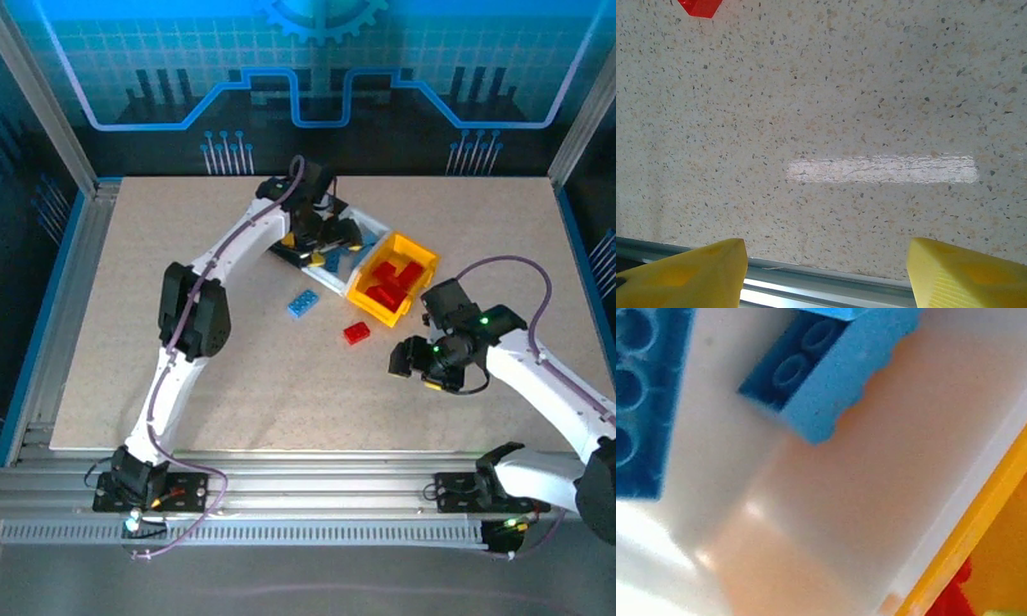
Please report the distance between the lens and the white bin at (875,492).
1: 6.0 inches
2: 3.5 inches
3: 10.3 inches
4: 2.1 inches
1
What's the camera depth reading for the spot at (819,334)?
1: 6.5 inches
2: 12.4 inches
1
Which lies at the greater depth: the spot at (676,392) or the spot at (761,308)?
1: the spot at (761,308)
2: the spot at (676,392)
1
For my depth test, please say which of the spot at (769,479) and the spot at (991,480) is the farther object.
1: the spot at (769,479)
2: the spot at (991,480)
1
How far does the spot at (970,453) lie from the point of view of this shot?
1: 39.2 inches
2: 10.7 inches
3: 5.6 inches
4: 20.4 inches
3
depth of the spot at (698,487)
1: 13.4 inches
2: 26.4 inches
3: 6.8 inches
3
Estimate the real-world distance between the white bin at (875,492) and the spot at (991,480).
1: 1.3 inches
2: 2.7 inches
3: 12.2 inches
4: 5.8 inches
1
